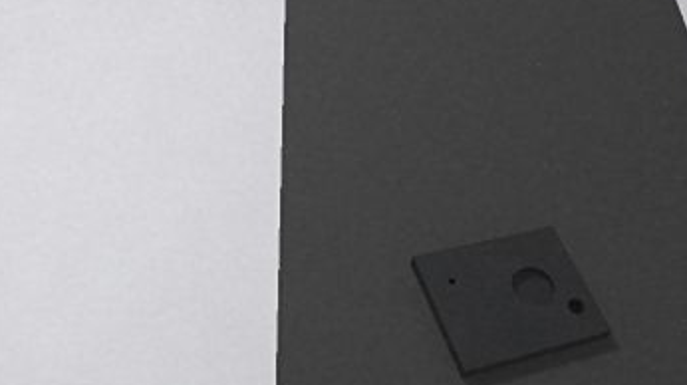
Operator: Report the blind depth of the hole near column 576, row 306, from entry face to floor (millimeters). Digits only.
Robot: 12
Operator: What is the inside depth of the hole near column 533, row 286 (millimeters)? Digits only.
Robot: 8
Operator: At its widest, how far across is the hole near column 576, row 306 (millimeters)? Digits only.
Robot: 18
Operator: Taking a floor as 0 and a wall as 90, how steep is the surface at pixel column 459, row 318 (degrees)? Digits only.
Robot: 0
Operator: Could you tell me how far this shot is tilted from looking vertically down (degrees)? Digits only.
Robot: 40
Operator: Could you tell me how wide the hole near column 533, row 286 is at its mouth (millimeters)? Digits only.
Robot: 44
